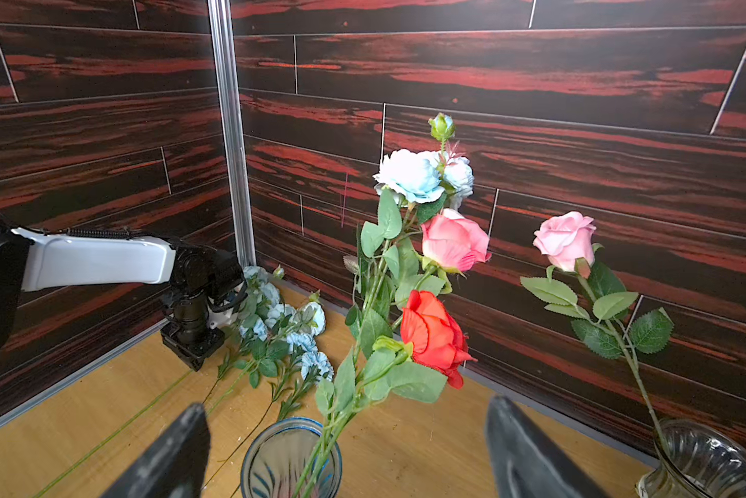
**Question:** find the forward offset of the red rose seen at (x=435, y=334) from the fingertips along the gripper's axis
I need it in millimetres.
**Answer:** 170

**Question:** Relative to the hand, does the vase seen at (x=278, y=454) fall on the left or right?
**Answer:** left

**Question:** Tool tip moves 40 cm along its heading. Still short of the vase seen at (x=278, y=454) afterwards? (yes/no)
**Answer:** No.

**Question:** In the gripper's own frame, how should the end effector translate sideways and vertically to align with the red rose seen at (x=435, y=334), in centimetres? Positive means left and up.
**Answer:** (-8.2, -13.2)

